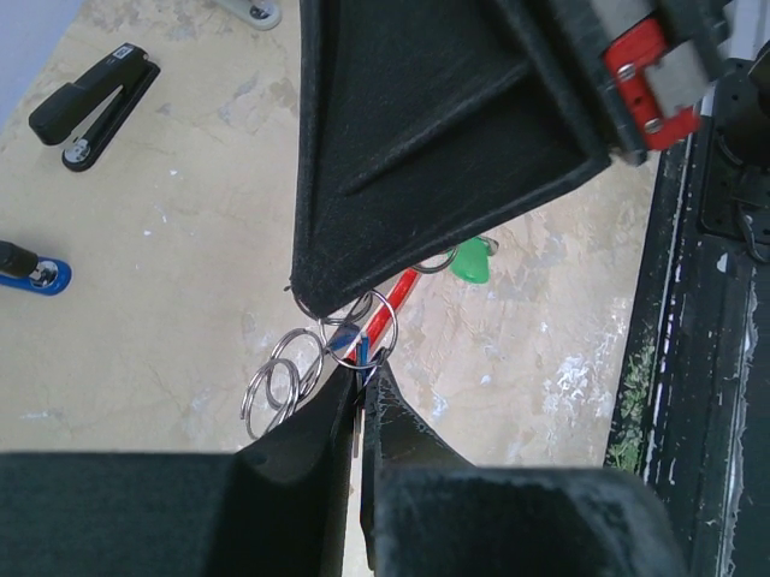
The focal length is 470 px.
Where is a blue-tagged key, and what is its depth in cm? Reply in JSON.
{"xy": [361, 349], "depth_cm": 13.8}
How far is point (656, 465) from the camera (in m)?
0.375
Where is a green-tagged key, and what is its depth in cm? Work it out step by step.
Position in the image: (472, 260)
Endpoints: (454, 260), (489, 260)
Size in pixels = 489 - 454 = 35 px
Physical size ≈ 3.2 cm
Distance = focal length * physical size / size in pixels = 470 * 3.2 / 35 = 43.0 cm
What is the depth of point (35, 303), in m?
0.461
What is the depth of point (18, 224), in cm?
49.0
